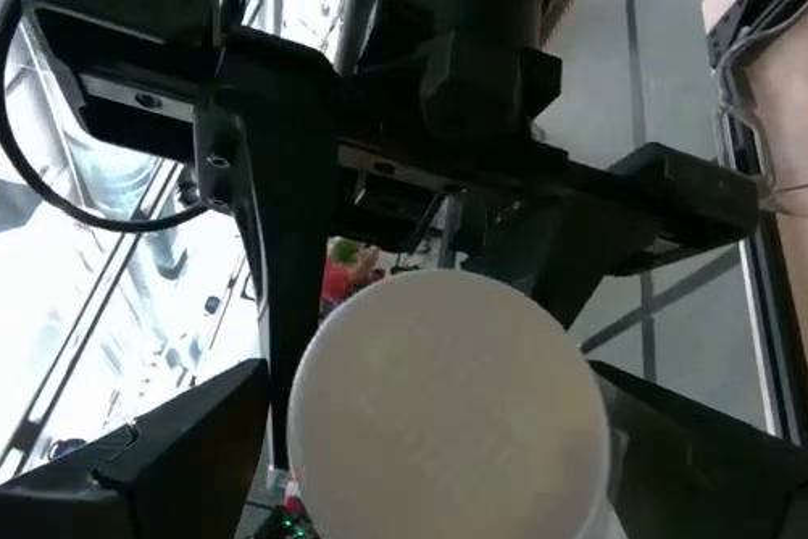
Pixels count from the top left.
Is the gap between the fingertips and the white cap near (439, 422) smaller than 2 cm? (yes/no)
no
